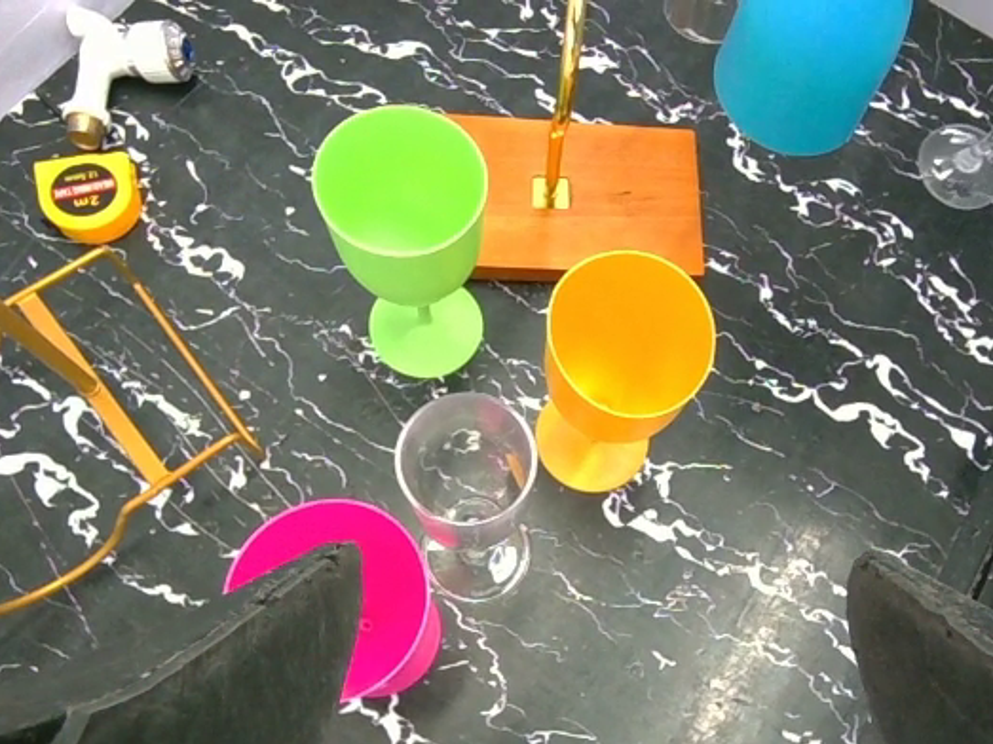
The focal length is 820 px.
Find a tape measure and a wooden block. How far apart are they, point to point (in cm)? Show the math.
Tape measure: at (88, 194), depth ≈ 52.3 cm
Wooden block: at (631, 175), depth ≈ 58.3 cm
Offset across the image ≈ 35.2 cm
Depth offset = 58.3 - 52.3 = 6.0 cm
Distance = sqrt(offset across the image^2 + depth offset^2) = sqrt(35.2^2 + 6.0^2) = 35.7 cm
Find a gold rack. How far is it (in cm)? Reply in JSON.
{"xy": [44, 342], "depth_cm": 41.3}
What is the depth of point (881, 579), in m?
0.132
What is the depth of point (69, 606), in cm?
47.2
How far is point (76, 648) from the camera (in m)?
0.467
